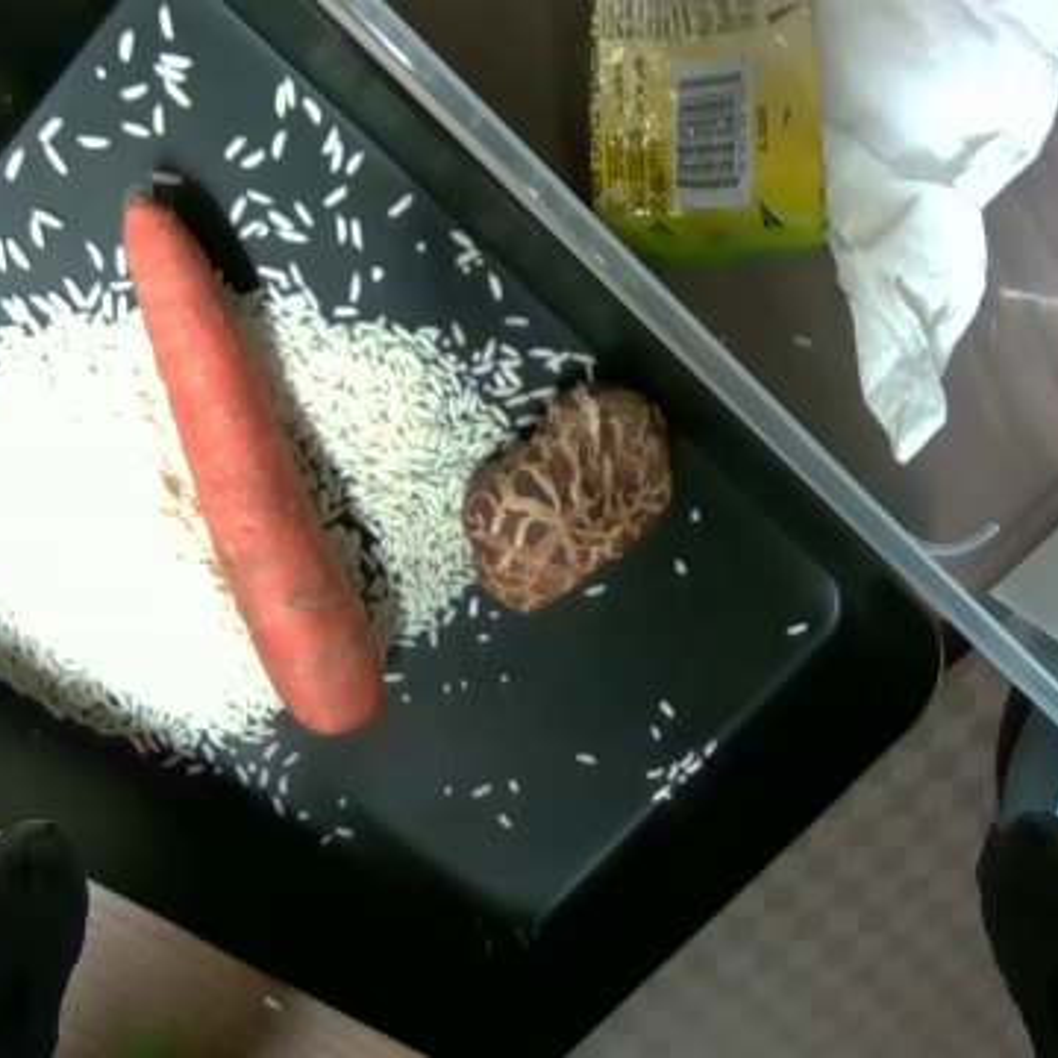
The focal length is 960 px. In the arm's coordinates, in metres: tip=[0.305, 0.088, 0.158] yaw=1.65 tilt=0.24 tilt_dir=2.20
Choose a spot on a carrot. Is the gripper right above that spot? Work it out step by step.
Carrot: at (298, 601)
Going straight down, the gripper lands at: (402, 455)
Offset right in the image ~ -0.027 m
Offset up in the image ~ -0.027 m
Image right, in the arm's axes = (cos(yaw), sin(yaw)) = (cos(1.65), sin(1.65)) = (-0.079, 0.997)
Image up, in the arm's axes = (-sin(yaw), cos(yaw)) = (-0.997, -0.079)
Move = offset right * image right + offset up * image up = -0.027 * (-0.079, 0.997) + (-0.027) * (-0.997, -0.079) = (0.029, -0.025) m
New position = tip + move = (0.305, 0.088) + (0.029, -0.025) = (0.334, 0.063) m
Distance to move = sqrt(0.029**2 + (-0.025)**2) = 0.038 m
Lined up (within 0.02 m)? 0.038 >= 0.02, so no
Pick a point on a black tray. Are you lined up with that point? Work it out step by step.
Black tray: at (474, 930)
Going straight down, the gripper lands at: (402, 455)
Offset right in the image ~ 0.017 m
Offset up in the image ~ -0.159 m
Image right, in the arm's axes = (cos(yaw), sin(yaw)) = (cos(1.65), sin(1.65)) = (-0.079, 0.997)
Image up, in the arm's axes = (-sin(yaw), cos(yaw)) = (-0.997, -0.079)
Move = offset right * image right + offset up * image up = 0.017 * (-0.079, 0.997) + (-0.159) * (-0.997, -0.079) = (0.157, 0.030) m
New position = tip + move = (0.305, 0.088) + (0.157, 0.030) = (0.462, 0.118) m
Distance to move = sqrt(0.157**2 + 0.030**2) = 0.160 m
Lined up (within 0.02 m)? 0.160 >= 0.02, so no
